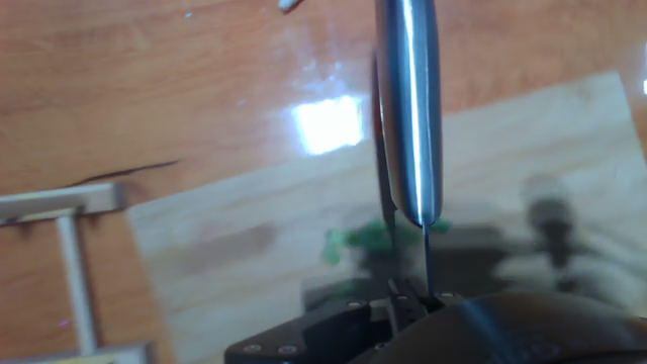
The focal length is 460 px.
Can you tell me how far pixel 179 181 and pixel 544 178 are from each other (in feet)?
0.804

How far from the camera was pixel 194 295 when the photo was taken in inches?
12.08

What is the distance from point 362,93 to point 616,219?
0.602ft

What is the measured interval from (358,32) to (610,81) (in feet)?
0.562

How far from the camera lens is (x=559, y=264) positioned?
0.297 metres

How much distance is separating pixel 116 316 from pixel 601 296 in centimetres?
32.8

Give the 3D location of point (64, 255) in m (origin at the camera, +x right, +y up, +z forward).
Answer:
(-0.189, -0.051, 0.327)

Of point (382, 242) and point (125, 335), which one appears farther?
point (125, 335)

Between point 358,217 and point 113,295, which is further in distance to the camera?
point 113,295

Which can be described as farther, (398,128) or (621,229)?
(621,229)

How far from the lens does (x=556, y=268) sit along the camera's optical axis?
29.7 centimetres

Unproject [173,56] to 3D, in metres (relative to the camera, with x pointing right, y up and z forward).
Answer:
(-0.109, 0.089, 0.318)

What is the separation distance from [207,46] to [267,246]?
14.4 centimetres

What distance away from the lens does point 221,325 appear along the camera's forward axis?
1.007 ft

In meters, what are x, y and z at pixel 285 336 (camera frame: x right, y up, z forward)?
(-0.011, -0.038, 0.116)

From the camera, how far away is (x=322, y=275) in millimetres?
303

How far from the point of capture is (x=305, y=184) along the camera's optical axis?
301 millimetres

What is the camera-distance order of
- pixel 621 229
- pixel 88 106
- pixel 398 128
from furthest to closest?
pixel 88 106 → pixel 621 229 → pixel 398 128

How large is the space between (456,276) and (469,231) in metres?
0.031

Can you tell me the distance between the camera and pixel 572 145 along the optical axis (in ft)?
0.967

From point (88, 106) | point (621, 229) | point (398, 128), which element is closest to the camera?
point (398, 128)

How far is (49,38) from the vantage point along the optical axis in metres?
0.322

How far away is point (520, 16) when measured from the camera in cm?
30.8
